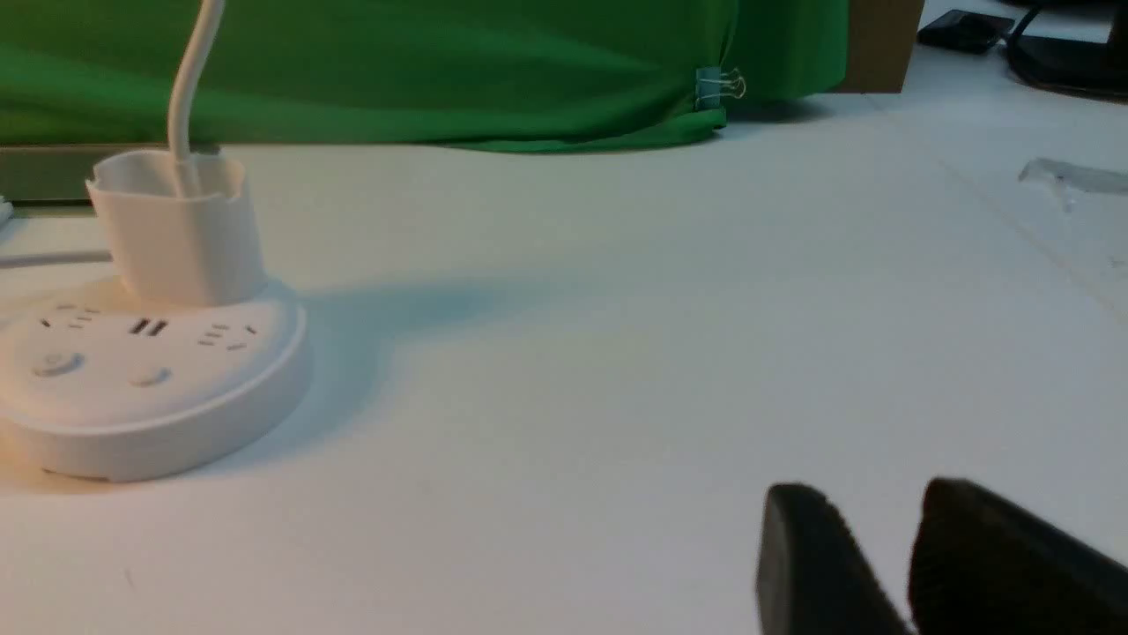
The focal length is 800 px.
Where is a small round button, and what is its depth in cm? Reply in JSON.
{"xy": [56, 362], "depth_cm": 33.0}
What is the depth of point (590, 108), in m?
0.642
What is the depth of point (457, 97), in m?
0.634
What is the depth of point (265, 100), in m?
0.623
